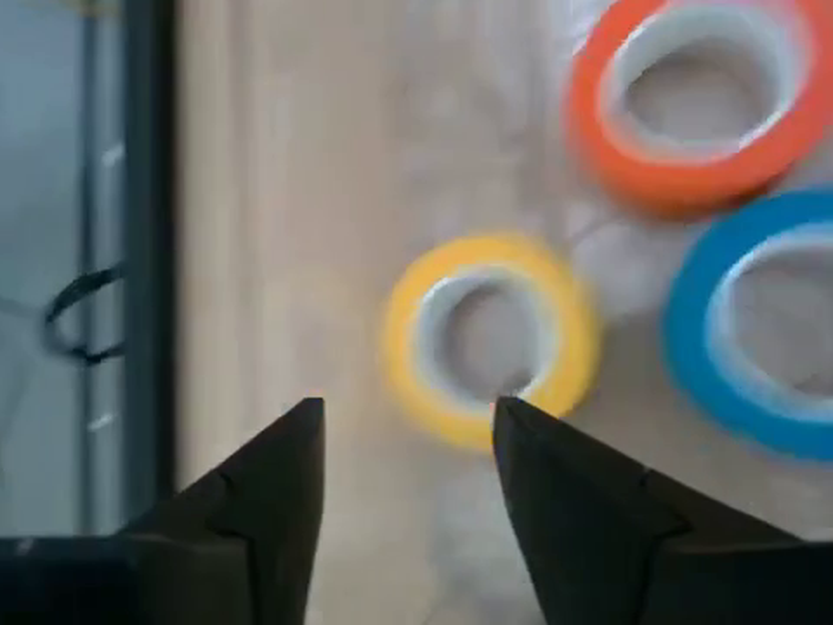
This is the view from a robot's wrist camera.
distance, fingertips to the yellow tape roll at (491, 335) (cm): 8
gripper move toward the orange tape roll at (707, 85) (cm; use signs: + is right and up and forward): (+9, +6, +7)
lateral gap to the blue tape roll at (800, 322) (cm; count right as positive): +10
